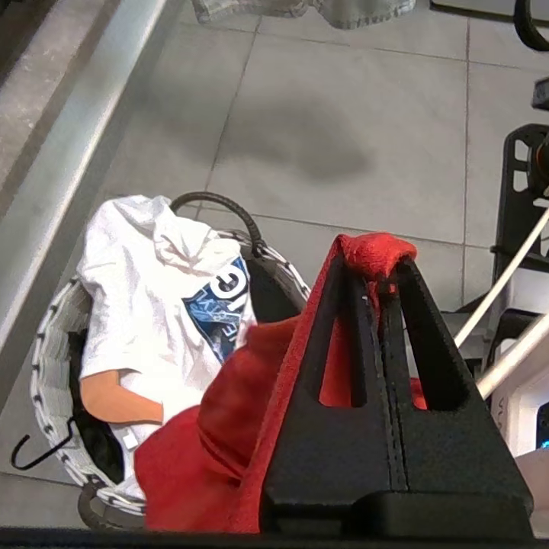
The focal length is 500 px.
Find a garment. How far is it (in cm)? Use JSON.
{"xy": [161, 269], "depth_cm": 66.8}
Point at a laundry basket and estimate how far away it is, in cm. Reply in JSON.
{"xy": [66, 319], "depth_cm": 66.3}
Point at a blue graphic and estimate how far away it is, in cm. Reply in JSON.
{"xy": [215, 306], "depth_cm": 65.6}
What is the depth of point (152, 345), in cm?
64.1
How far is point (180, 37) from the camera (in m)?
1.399
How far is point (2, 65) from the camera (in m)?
0.876
